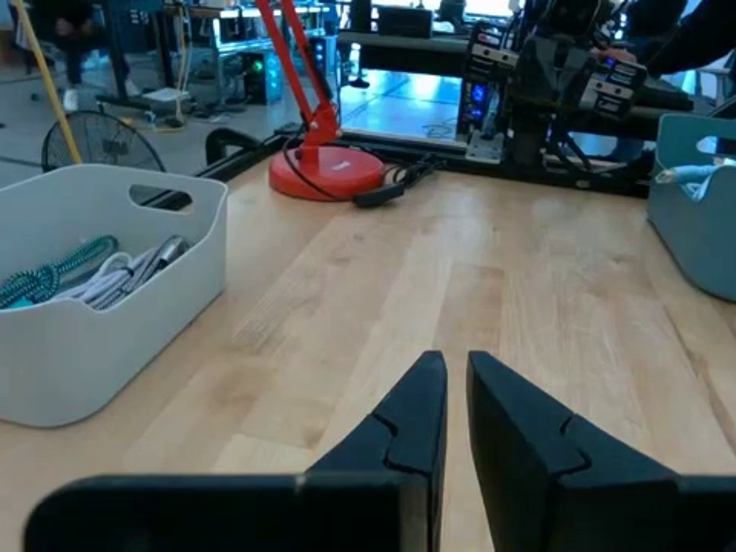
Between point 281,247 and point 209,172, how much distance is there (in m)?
0.21

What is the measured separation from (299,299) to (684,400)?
0.945 ft

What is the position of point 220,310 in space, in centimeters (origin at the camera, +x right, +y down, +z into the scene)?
(-11.2, 2.6, 38.8)

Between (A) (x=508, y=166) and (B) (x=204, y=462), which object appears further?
(A) (x=508, y=166)

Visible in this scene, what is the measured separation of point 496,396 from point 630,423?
26.6cm

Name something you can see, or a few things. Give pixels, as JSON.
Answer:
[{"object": "gray bin", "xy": [66, 292]}]

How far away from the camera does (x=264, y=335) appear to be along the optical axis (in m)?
0.36

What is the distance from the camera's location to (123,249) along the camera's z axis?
43.6 cm

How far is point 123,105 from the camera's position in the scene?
3591 millimetres

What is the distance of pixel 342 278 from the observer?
0.44 meters

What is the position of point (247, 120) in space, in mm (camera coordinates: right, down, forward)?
(-889, -1159, 3786)

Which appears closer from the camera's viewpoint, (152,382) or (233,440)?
(233,440)

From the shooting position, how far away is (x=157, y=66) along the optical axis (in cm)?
398.5

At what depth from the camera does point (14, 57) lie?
4604 mm

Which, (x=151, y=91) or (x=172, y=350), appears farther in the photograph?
(x=151, y=91)

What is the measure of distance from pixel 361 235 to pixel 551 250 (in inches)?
7.84

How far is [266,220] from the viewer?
21.31 inches

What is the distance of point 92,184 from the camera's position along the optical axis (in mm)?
416
